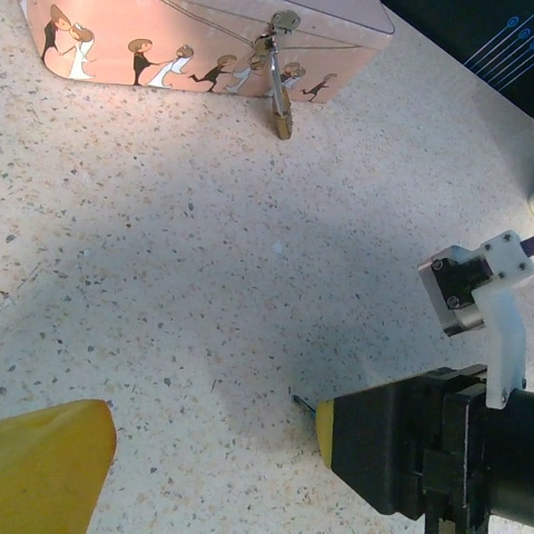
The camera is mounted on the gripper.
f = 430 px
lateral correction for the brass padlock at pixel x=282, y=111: left
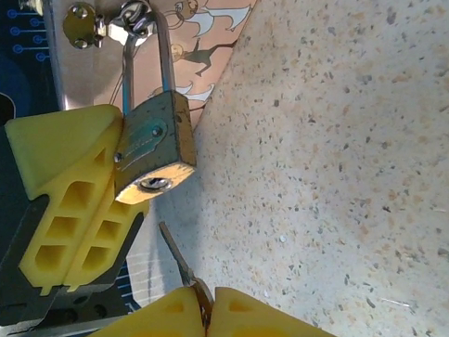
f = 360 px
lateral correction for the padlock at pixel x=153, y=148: left
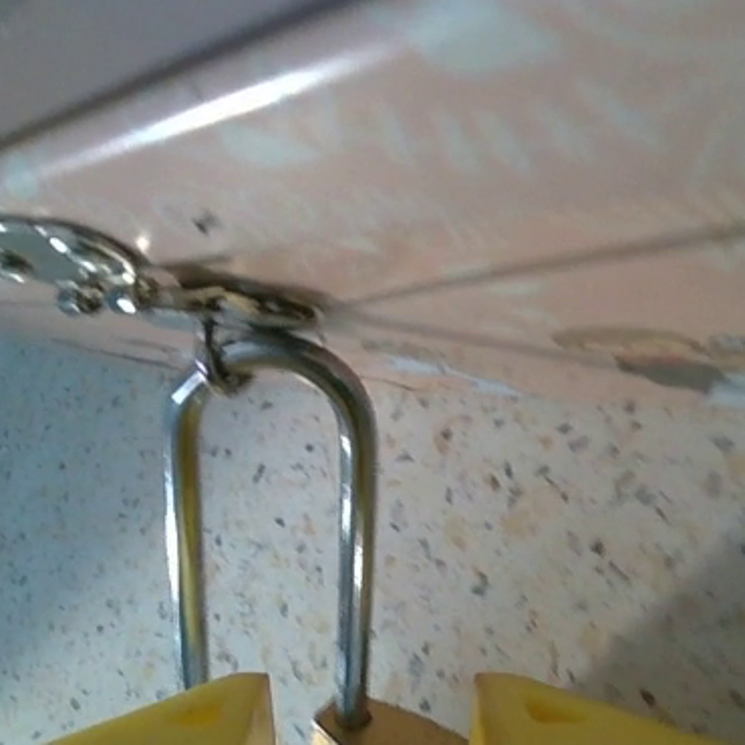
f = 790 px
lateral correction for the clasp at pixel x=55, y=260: left
